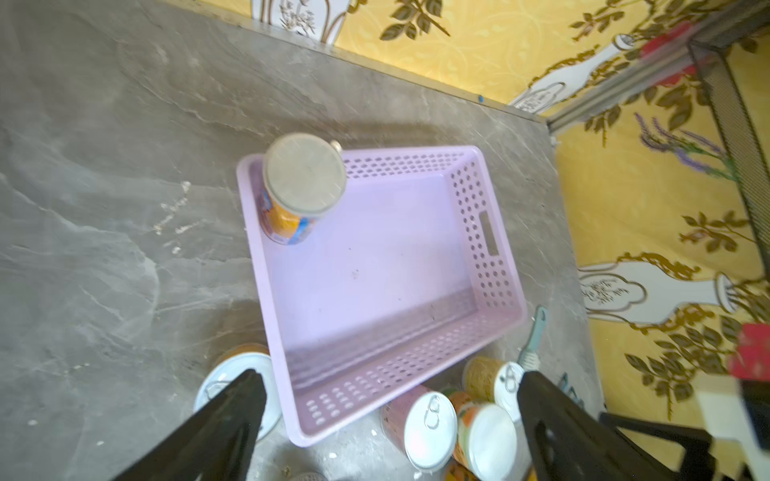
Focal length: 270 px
Query: Estimate the left/right move needed to align the gripper with the lavender basket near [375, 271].
Result: Approximately 0.016m left.
Query: Along the gripper's pointing direction, how far is the fingertip plane from the lavender basket?
Result: 0.259m forward.
